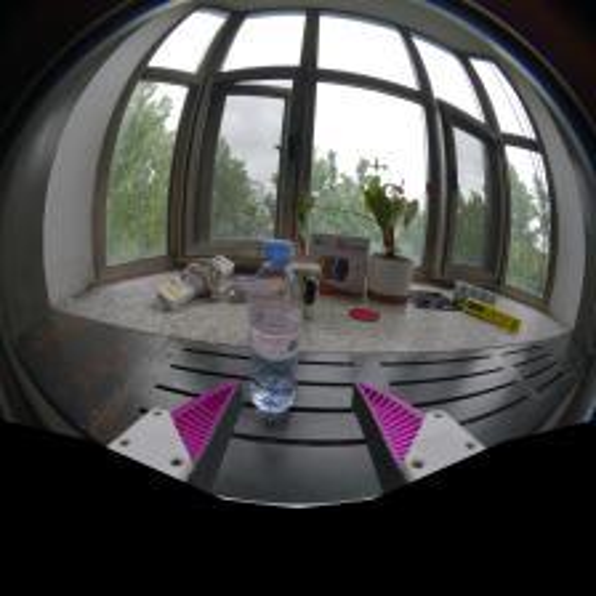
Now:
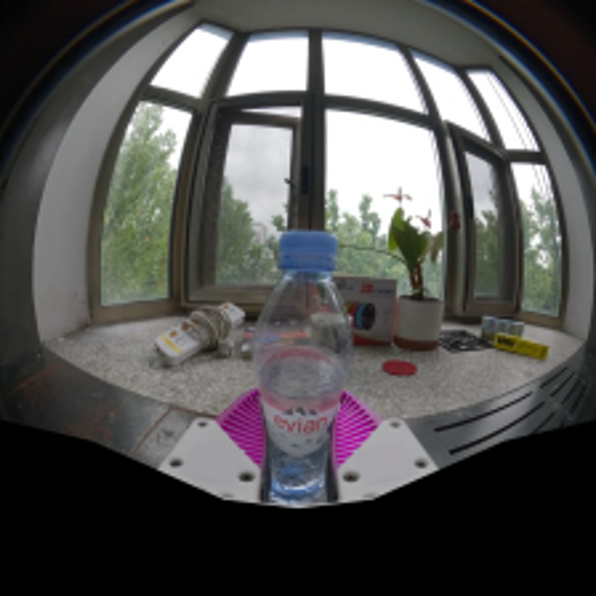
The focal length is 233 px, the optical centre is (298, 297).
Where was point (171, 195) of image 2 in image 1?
[167, 160]
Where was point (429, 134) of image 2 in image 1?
[419, 108]
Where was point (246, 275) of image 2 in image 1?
[240, 232]
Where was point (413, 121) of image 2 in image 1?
[403, 94]
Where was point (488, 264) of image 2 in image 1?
[474, 237]
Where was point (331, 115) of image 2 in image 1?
[321, 88]
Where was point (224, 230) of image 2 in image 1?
[218, 192]
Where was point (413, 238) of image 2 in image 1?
[384, 203]
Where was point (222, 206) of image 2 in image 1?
[217, 168]
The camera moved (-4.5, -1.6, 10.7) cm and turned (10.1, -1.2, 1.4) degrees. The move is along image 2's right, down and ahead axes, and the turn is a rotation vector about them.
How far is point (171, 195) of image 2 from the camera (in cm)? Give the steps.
Same point in image 1: (167, 160)
Lens distortion: too large to triangulate
Estimated depth ~ 93.5 cm
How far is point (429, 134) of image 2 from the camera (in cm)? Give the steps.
Same point in image 1: (419, 108)
Lens distortion: too large to triangulate
Estimated depth ~ 90.9 cm
